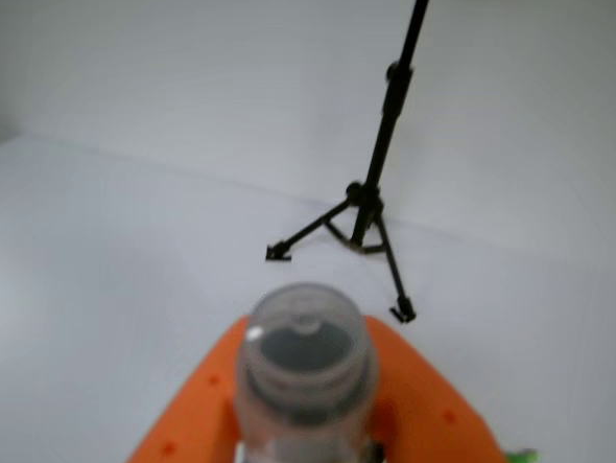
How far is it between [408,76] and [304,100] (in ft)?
0.583

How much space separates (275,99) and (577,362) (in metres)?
0.463

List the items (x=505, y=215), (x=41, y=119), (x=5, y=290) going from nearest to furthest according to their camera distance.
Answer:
(x=5, y=290) < (x=505, y=215) < (x=41, y=119)

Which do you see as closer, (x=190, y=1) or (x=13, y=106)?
(x=190, y=1)

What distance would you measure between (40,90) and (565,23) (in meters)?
0.696

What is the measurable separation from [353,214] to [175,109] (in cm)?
29.4

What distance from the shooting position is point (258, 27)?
1.411 feet

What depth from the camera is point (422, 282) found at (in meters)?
0.442

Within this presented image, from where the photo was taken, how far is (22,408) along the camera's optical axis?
0.953 feet

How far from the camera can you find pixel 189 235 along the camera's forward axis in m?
0.471

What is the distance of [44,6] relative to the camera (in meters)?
0.481

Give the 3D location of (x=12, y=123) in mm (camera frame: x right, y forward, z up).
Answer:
(-494, 598, 180)

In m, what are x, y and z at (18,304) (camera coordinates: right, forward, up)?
(-0.299, 0.368, -0.076)

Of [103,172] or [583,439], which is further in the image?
[103,172]

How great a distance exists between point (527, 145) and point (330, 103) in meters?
0.243

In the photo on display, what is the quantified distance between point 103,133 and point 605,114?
66.7 cm

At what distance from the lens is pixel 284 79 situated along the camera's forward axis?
454 mm

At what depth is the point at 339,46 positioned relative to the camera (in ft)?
1.373

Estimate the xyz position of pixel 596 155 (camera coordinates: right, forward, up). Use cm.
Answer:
(33.5, 41.1, 8.9)

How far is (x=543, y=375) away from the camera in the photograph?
355 millimetres

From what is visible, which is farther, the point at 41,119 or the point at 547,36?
the point at 41,119

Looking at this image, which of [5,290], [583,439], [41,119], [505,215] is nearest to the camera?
[583,439]

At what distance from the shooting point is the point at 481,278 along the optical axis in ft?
1.502
